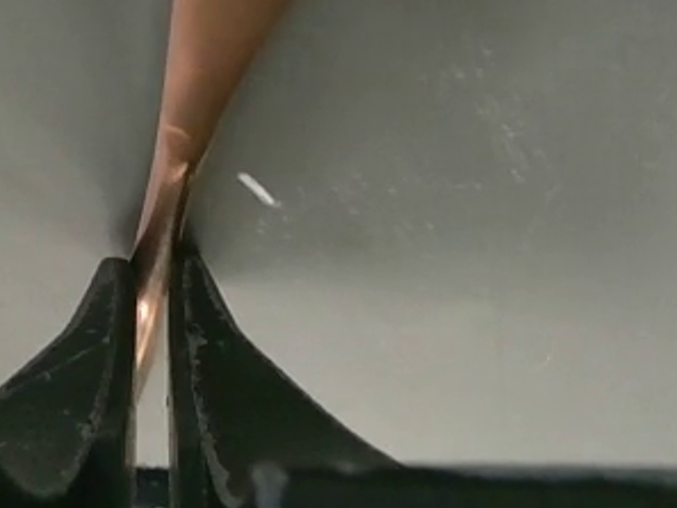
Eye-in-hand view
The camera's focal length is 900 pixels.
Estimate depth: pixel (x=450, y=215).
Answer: 12.1 cm from the camera.
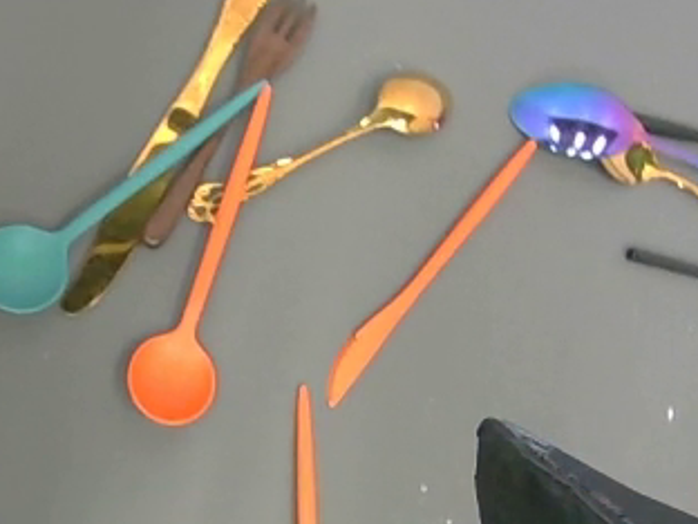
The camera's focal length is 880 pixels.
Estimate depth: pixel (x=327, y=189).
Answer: 45.9 cm from the camera.
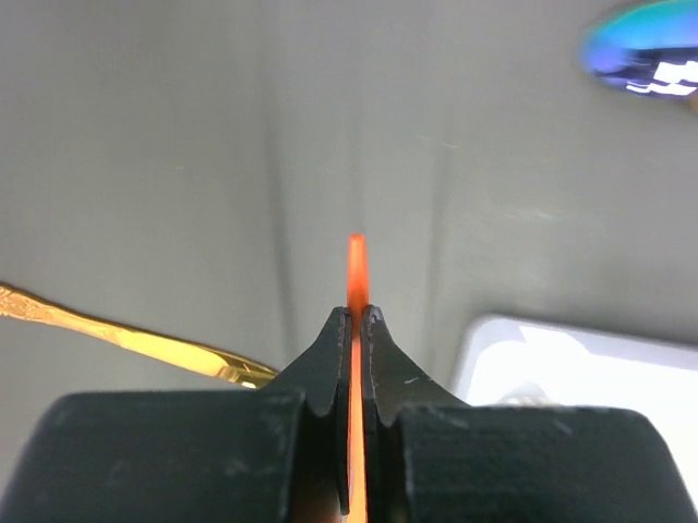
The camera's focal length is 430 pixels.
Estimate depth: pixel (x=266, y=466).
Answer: 3.1 cm from the camera.
